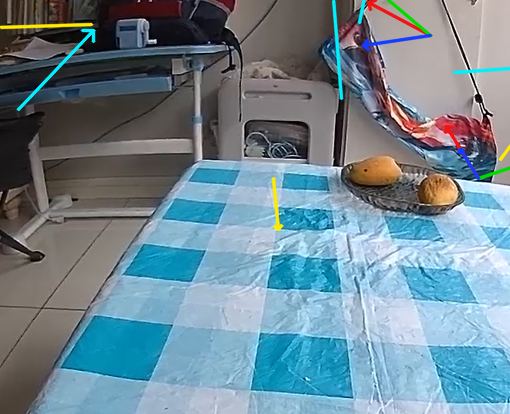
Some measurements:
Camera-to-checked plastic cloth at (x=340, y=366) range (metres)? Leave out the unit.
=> 0.25
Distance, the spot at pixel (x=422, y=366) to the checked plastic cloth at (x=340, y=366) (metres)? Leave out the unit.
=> 0.05
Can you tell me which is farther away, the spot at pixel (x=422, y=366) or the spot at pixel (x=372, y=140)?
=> spot at pixel (x=372, y=140)
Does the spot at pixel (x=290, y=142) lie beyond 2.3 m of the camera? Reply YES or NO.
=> NO
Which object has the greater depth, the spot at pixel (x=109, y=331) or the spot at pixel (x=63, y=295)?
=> spot at pixel (x=63, y=295)
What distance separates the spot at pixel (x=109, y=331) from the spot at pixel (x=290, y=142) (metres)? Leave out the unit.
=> 1.21
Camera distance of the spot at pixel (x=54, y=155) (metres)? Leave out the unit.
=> 1.50
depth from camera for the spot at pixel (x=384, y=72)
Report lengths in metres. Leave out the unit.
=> 1.32
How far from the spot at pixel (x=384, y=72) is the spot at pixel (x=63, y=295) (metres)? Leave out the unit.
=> 1.09
